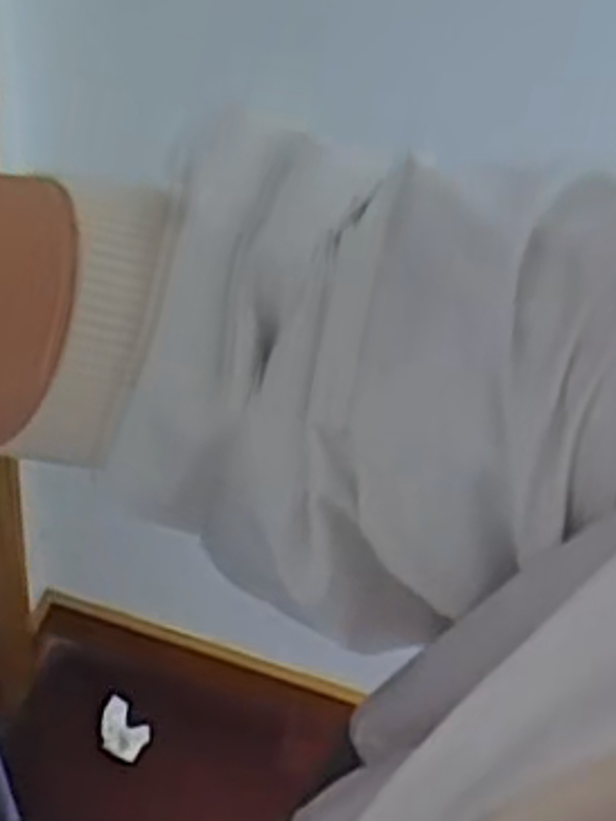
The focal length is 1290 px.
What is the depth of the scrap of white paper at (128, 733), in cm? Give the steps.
Endpoints: (120, 695), (120, 762)
Real span: about 8.4 cm
Span in pixels = 762 - 695 = 67 px
Depth = focal length * real span / span in pixels = 1290 * 8.4 / 67 = 161.7 cm
